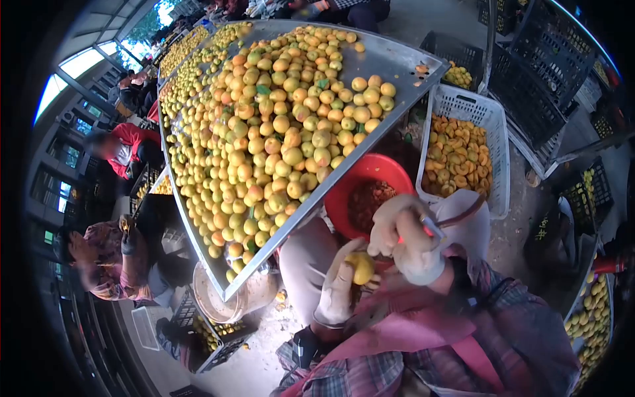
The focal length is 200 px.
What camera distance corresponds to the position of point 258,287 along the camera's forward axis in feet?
2.458

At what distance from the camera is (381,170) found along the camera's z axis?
74.0 centimetres

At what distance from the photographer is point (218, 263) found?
0.539 meters

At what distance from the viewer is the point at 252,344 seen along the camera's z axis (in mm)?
848

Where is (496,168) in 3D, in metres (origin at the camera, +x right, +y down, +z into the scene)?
(0.650, -0.127, 0.610)

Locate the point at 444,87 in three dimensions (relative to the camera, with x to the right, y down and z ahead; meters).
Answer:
(0.464, -0.474, 0.667)

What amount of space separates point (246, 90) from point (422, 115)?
83.5 centimetres

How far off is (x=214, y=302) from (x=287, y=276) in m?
0.590

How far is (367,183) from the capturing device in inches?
33.41

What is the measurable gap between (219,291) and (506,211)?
941 millimetres

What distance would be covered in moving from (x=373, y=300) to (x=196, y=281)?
77.3 cm

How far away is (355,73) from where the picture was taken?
2.084 ft

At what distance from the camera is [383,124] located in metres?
0.488

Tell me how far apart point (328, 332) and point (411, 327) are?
14.1 cm

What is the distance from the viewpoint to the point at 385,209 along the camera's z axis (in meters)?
0.213

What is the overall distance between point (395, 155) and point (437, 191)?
25.7 cm

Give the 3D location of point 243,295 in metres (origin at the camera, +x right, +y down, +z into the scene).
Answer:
(-0.329, 0.348, 0.628)

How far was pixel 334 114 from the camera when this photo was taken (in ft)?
1.804
